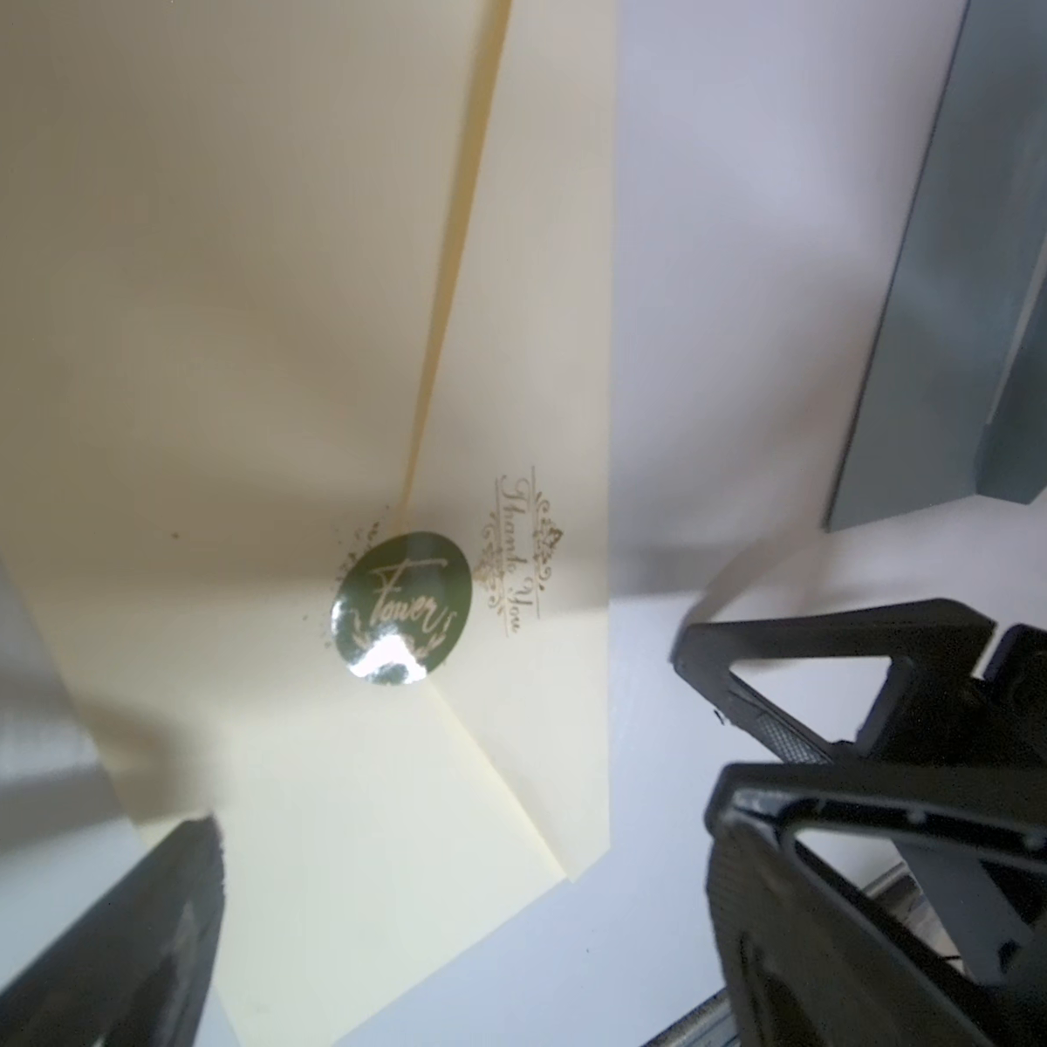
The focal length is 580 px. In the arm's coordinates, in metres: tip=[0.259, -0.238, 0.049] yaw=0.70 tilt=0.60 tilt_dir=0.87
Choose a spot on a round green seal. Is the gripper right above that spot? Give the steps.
Round green seal: at (402, 598)
Spot straight below the gripper: (372, 724)
Error right in the picture ≈ 0.008 m
Error up in the picture ≈ 0.026 m
Picture right, in the arm's axes = (cos(yaw), sin(yaw)) = (cos(0.70), sin(0.70)) = (0.765, 0.644)
Picture up, in the arm's axes = (-sin(yaw), cos(yaw)) = (-0.644, 0.765)
Move = error right * picture right + error up * picture up = 0.008 * (0.765, 0.644) + 0.026 * (-0.644, 0.765) = (-0.011, 0.025) m
New position = tip + move = (0.259, -0.238) + (-0.011, 0.025) = (0.248, -0.213) m
Distance to move = sqrt((-0.011)^2 + 0.025^2) = 0.027 m
Lined up (within 0.02 m)? 0.027 >= 0.02, so no
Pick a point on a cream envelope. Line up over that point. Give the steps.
Cream envelope: at (140, 194)
Spot straight below the gripper: (372, 724)
Error right in the picture ≈ -0.026 m
Error up in the picture ≈ 0.091 m
Picture right, in the arm's axes = (cos(yaw), sin(yaw)) = (cos(0.70), sin(0.70)) = (0.765, 0.644)
Picture up, in the arm's axes = (-sin(yaw), cos(yaw)) = (-0.644, 0.765)
Move = error right * picture right + error up * picture up = -0.026 * (0.765, 0.644) + 0.091 * (-0.644, 0.765) = (-0.078, 0.053) m
New position = tip + move = (0.259, -0.238) + (-0.078, 0.053) = (0.181, -0.185) m
Distance to move = sqrt((-0.078)^2 + 0.053^2) = 0.094 m
Lined up before the move (within 0.02 m)? 0.094 >= 0.02, so no
